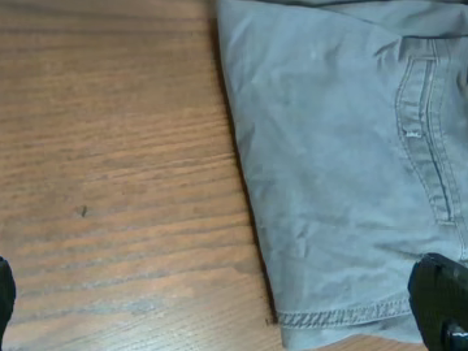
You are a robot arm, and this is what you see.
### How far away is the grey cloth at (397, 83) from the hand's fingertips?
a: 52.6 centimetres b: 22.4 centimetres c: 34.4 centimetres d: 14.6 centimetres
c

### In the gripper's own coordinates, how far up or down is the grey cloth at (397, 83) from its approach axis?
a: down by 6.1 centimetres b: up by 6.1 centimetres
a

